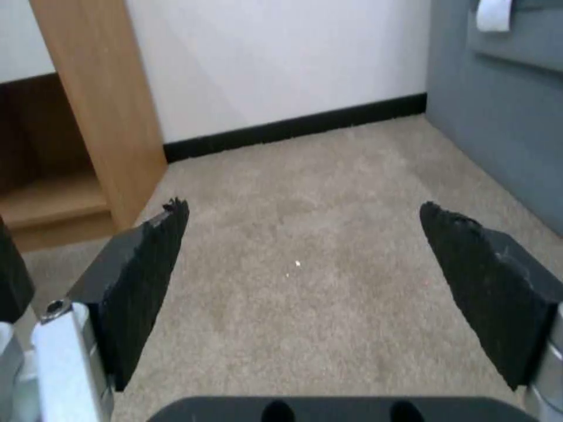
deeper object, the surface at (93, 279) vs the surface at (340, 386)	The surface at (340, 386).
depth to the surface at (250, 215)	25 in.
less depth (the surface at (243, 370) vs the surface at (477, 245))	The surface at (477, 245).
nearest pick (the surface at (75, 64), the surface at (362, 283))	The surface at (362, 283).
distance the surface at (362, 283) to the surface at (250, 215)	11 in.
